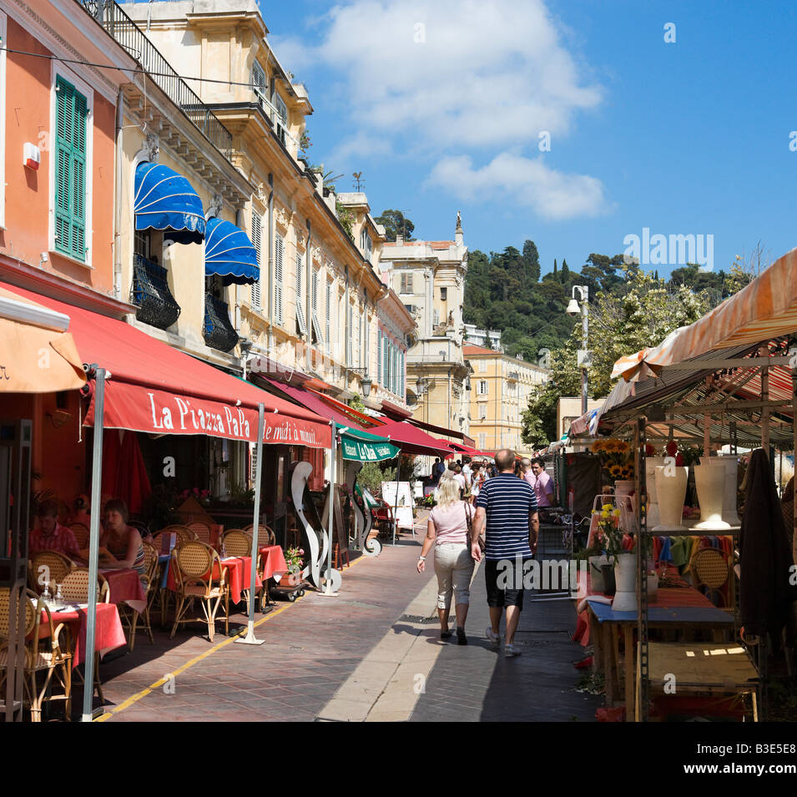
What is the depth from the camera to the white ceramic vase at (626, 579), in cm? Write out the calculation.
Edges: (624, 552), (624, 611)
True span across the line of sight ~ 38.3 cm
Apparent span = 611 - 552 = 59 px
Focal length ~ 1010 px
Depth = focal length * true span / apparent span = 1010 * 38.3 / 59 = 655.6 cm
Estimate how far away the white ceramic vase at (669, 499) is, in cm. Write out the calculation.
Edges: (674, 461), (674, 529)
True span across the line of sight ~ 37.9 cm
Apparent span = 529 - 461 = 68 px
Depth = focal length * true span / apparent span = 1010 * 37.9 / 68 = 562.9 cm
